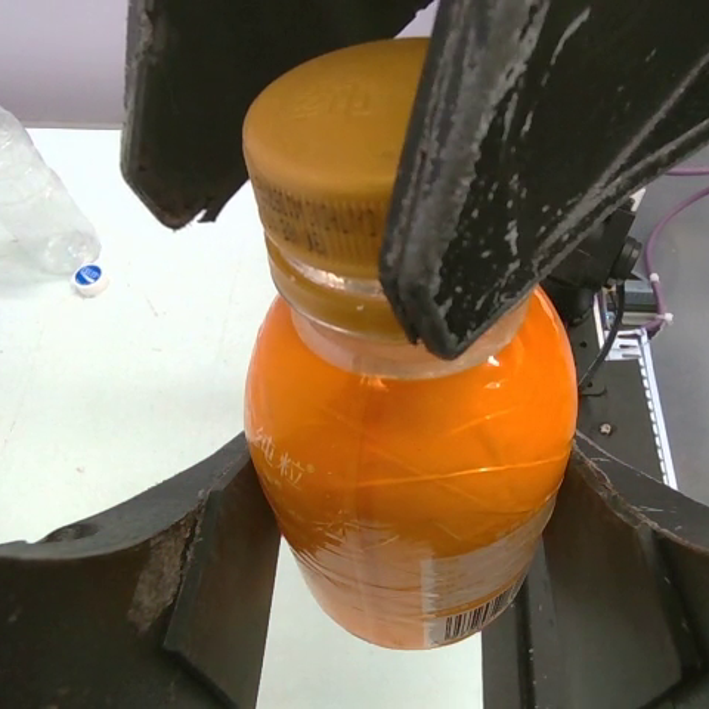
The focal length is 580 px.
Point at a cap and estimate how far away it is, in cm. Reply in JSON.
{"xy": [325, 126], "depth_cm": 6.6}
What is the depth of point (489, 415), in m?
0.087
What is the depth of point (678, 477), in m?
0.470
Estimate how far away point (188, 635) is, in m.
0.080
